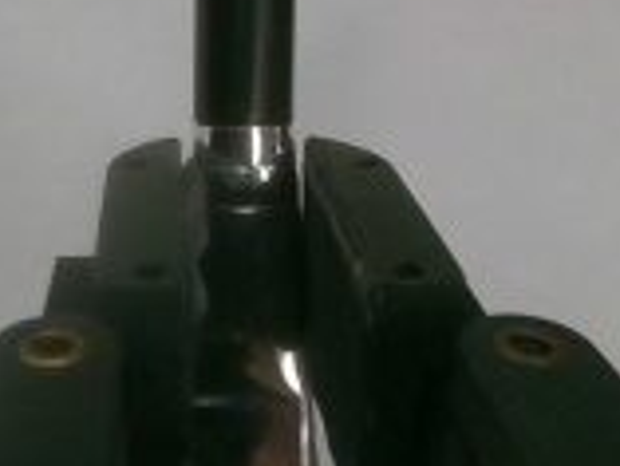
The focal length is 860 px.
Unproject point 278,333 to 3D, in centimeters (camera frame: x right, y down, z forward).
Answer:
(-0.4, 1.0, 9.1)

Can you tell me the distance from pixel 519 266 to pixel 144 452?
159 mm

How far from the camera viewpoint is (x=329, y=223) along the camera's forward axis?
0.09m

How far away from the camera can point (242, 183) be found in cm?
8.6

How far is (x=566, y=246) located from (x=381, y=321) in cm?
16.4

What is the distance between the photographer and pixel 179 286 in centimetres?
7.5

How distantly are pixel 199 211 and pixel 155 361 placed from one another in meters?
0.02

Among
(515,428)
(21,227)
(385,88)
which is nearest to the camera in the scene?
(515,428)

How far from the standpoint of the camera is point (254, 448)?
90 mm

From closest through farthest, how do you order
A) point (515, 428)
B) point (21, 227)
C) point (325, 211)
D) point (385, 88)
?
point (515, 428) < point (325, 211) < point (21, 227) < point (385, 88)

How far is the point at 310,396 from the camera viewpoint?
0.304 feet

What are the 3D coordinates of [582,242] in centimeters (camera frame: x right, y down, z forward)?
(6.8, 0.2, 23.3)

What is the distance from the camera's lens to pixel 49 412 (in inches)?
2.43

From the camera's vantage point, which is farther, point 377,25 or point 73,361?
point 377,25

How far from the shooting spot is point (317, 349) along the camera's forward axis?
0.295 feet

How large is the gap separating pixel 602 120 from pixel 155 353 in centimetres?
21.0

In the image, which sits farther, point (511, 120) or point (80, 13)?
point (511, 120)

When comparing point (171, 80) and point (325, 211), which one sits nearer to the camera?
point (325, 211)

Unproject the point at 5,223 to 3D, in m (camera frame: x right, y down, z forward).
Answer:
(-0.065, -0.002, 0.176)

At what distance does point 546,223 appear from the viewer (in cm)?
23.2

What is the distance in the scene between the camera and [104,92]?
0.654 feet

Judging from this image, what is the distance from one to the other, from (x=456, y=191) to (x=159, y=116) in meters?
0.08

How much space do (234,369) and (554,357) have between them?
32 mm
